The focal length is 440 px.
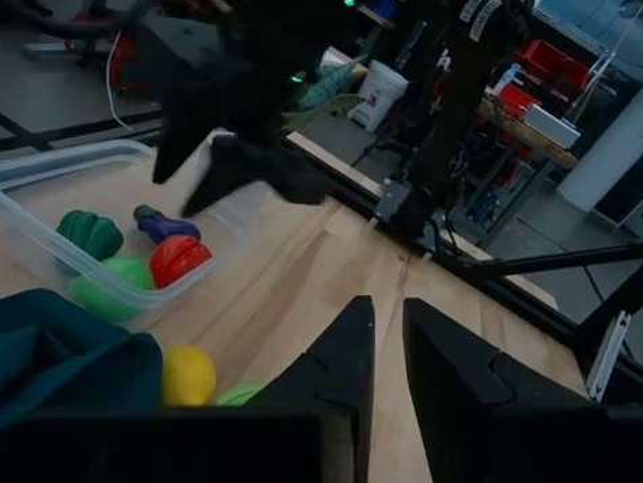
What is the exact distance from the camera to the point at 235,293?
1.510 ft

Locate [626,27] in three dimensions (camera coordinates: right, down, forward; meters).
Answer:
(3.235, -2.271, 4.443)

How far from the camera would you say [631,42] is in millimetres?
4455

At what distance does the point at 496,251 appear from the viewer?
3133mm

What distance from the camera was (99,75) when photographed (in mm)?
2934

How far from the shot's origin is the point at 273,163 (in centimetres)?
28.7

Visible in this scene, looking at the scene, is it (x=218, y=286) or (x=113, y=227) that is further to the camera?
(x=218, y=286)

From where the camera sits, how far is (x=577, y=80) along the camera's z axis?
3.25 metres

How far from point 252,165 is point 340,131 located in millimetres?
3602

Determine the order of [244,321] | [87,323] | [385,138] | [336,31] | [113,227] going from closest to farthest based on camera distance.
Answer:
[336,31], [87,323], [113,227], [244,321], [385,138]

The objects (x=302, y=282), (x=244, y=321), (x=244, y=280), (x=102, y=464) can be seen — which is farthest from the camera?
(x=302, y=282)

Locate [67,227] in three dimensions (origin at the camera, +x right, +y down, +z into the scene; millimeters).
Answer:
(-204, -11, 365)

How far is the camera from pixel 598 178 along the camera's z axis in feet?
16.16

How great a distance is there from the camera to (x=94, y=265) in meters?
0.31

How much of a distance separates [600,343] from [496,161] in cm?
282.9

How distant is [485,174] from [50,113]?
9.330 ft

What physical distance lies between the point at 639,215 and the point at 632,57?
69.95 inches

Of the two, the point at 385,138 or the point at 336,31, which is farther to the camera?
the point at 385,138

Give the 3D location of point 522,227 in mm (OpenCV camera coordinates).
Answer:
(1823, -123, 3868)

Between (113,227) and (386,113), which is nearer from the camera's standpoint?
(113,227)

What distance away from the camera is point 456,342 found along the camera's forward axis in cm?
7.7

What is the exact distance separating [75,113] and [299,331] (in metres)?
2.51

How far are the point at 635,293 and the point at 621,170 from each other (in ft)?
16.93
